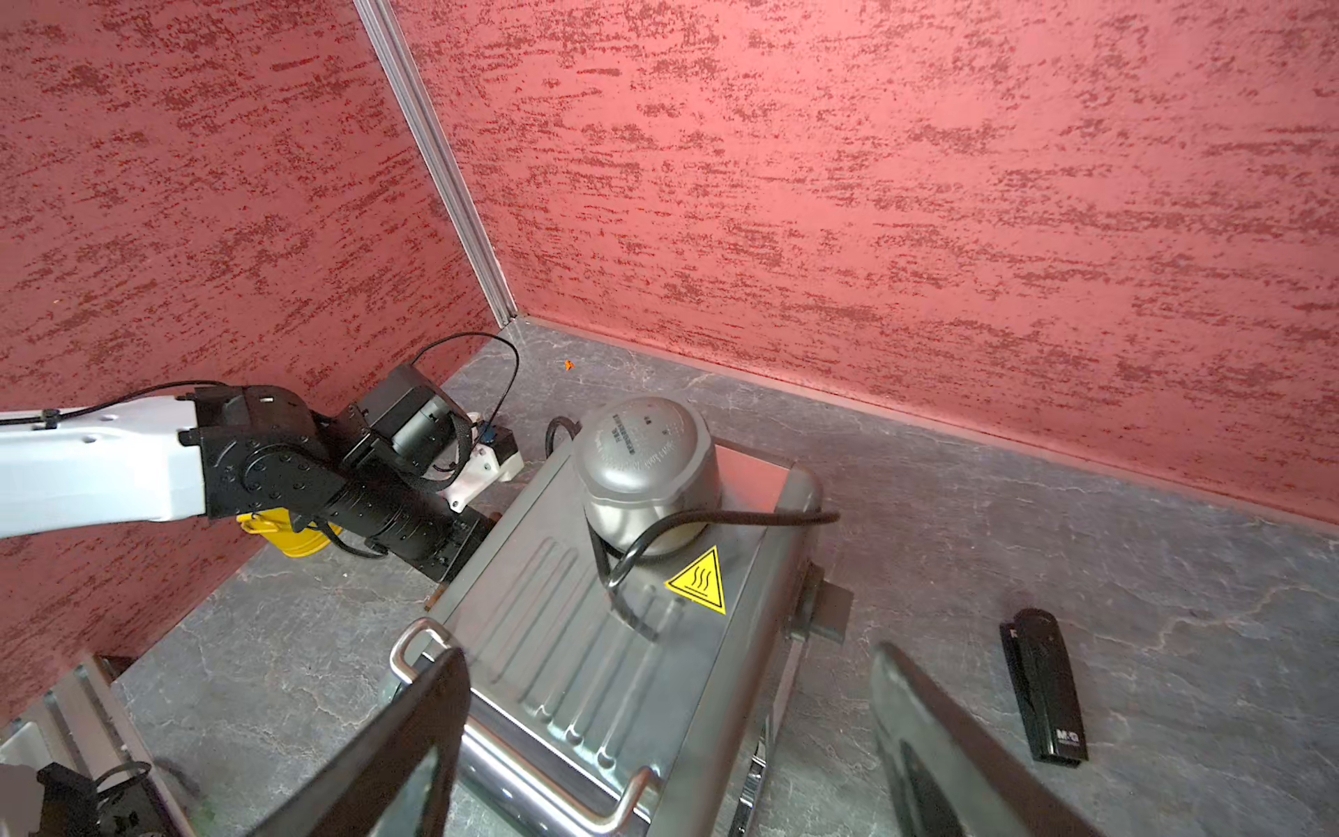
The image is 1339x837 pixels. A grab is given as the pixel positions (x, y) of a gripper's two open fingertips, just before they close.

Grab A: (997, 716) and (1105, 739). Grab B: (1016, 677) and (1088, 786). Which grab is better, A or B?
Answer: A

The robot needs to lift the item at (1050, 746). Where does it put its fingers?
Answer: [[994, 674], [1085, 690]]

